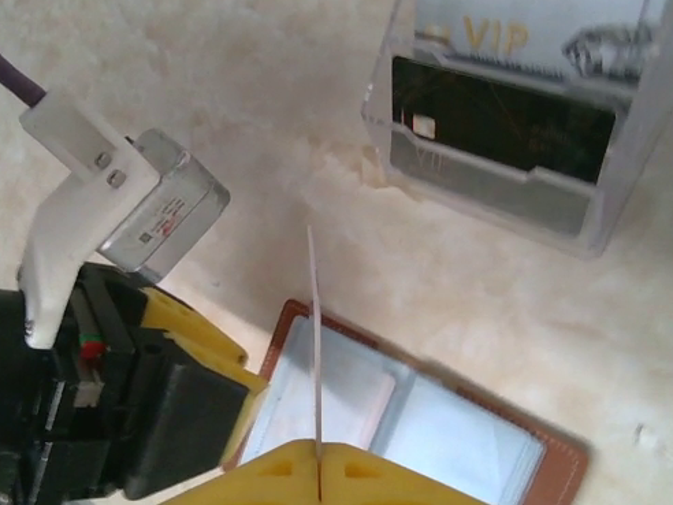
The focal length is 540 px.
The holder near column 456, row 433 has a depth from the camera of 9.0 inches.
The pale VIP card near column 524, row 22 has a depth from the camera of 7.9 inches.
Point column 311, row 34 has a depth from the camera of 12.3 inches.
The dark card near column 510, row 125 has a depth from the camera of 8.2 inches.
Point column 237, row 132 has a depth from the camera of 13.0 inches.
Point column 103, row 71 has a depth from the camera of 16.2 inches.
